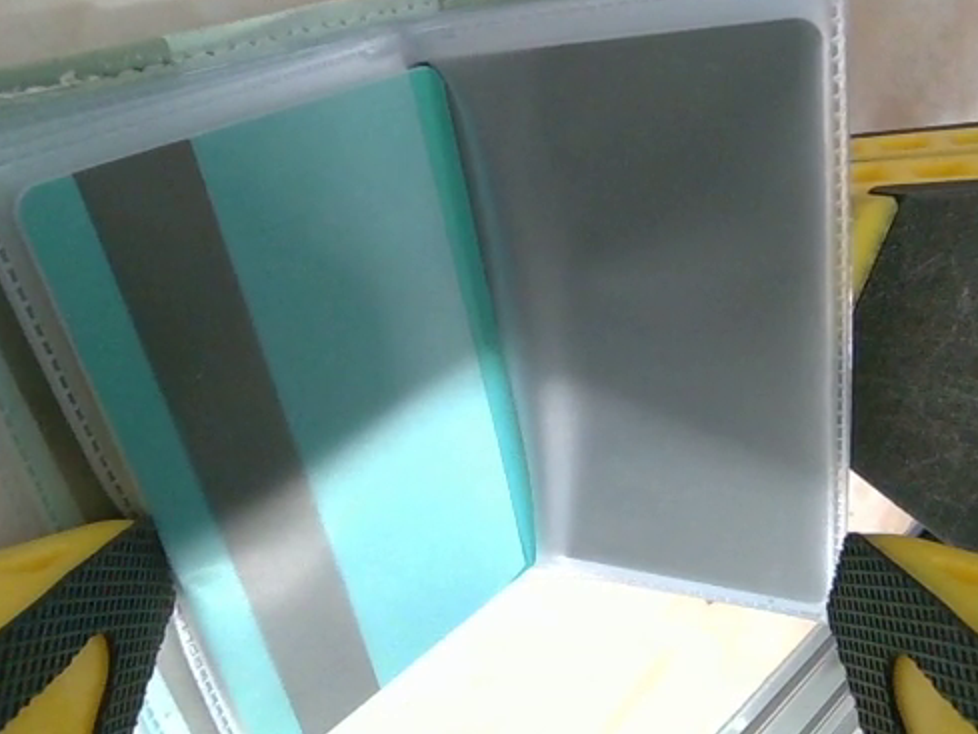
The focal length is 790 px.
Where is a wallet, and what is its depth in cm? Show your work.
Pixel: (423, 295)
Opposite edges: (328, 3), (396, 674)
Apparent size = sqrt((396 - 328)^2 + (674 - 3)^2) = 674 px
Actual size ≈ 9.7 cm
Depth = focal length * actual size / apparent size = 790 * 9.7 / 674 = 11.4 cm
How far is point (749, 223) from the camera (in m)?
0.092
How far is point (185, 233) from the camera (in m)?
0.083
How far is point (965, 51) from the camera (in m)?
0.229
